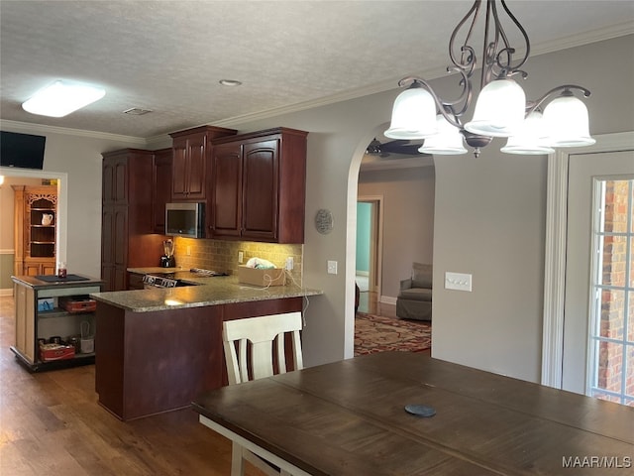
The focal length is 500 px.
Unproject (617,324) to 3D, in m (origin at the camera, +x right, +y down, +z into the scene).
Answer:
(1.72, 0.49, 2.88)

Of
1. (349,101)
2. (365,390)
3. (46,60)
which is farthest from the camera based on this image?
(349,101)

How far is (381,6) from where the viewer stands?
257cm

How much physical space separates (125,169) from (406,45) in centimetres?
445

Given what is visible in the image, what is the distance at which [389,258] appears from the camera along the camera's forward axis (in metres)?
9.58

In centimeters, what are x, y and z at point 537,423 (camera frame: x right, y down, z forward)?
(75, 63, 172)

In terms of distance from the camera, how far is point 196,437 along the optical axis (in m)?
3.40

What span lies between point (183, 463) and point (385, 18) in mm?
2808

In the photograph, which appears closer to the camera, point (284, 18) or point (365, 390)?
point (365, 390)

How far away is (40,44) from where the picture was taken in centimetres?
326

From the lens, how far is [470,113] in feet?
11.2

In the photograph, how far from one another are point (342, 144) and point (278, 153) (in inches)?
22.7

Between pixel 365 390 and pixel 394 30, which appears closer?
pixel 365 390

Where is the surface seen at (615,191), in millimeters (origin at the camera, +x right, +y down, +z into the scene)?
(1710, -264, 2891)

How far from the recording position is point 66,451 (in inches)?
124

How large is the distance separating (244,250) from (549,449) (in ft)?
14.0

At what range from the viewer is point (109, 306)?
384 cm

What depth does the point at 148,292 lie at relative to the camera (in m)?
4.20

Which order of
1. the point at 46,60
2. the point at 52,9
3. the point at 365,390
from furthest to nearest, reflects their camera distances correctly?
the point at 46,60, the point at 52,9, the point at 365,390

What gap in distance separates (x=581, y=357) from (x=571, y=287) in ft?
1.37

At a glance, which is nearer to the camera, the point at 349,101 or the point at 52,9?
the point at 52,9

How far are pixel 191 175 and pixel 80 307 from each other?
5.72ft

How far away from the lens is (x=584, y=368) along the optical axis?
2.98m
